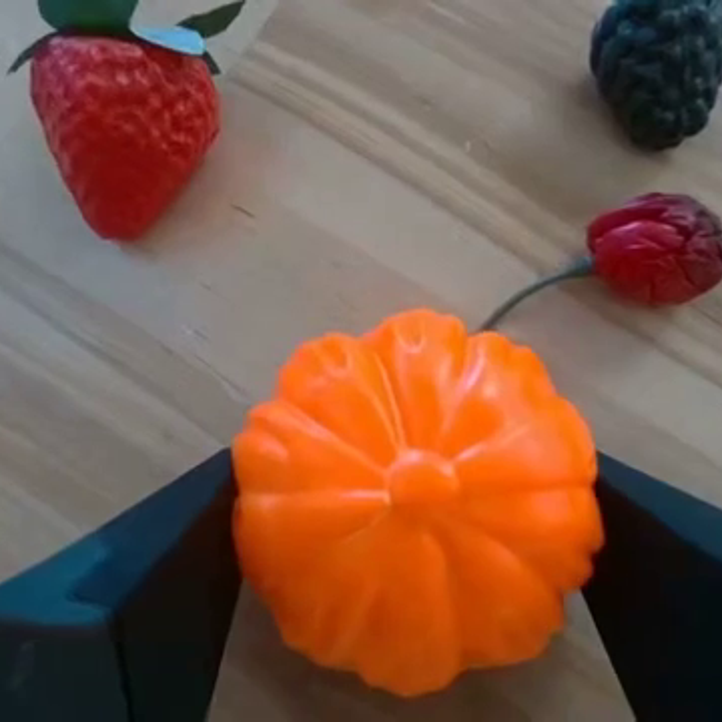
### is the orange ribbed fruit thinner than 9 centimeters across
yes

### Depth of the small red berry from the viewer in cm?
10.3 centimeters

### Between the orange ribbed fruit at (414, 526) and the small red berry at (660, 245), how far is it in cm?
6.1 centimeters

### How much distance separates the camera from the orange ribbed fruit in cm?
8.0 centimeters

